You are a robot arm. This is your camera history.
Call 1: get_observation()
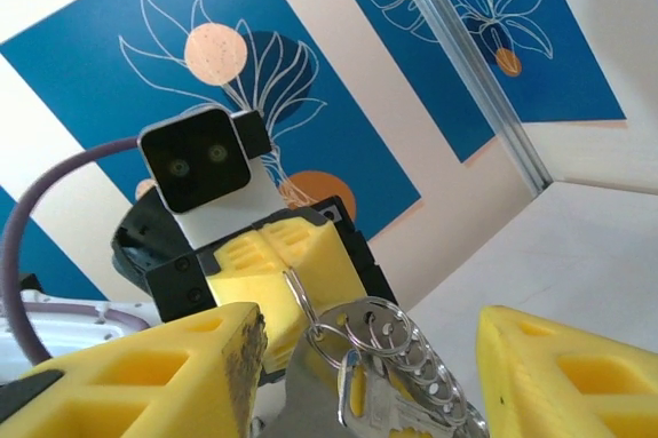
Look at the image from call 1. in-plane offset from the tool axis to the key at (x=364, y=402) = Left by 0.1 in, down by 1.8 in.
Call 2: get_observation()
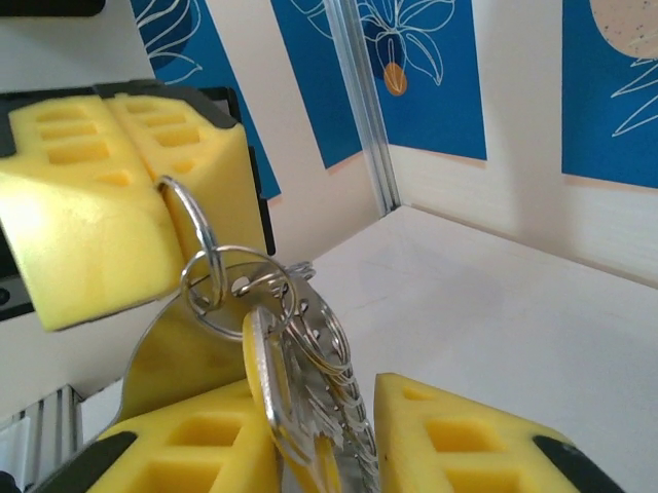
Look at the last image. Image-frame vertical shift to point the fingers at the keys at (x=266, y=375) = Up.
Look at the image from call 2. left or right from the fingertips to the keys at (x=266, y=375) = Left.
